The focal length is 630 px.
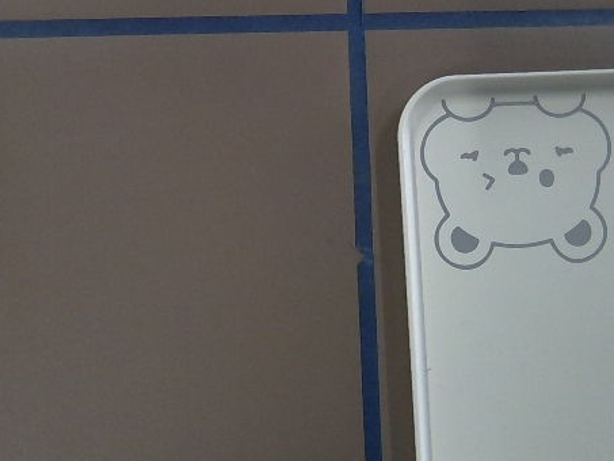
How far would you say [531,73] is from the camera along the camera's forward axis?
0.35m

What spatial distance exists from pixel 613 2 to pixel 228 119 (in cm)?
24.0

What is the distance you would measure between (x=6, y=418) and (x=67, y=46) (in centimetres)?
21.2

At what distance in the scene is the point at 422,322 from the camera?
0.36 metres

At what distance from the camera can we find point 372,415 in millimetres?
366

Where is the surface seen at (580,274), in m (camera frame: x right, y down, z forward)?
(0.161, 0.026, 0.370)

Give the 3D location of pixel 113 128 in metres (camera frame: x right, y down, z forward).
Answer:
(-0.110, -0.058, 0.358)

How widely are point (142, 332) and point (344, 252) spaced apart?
12.3 cm

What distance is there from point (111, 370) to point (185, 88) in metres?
0.17

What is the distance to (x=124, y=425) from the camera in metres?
0.36

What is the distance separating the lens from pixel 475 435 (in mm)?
367

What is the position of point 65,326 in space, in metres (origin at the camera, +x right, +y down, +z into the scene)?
(-0.136, 0.054, 0.358)

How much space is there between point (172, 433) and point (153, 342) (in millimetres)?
53

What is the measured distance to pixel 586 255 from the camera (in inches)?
14.56

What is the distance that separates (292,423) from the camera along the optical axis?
14.36 inches

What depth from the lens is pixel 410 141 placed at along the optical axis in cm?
36.2

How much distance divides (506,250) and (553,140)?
2.78 inches

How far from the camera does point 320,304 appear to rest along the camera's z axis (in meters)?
0.36
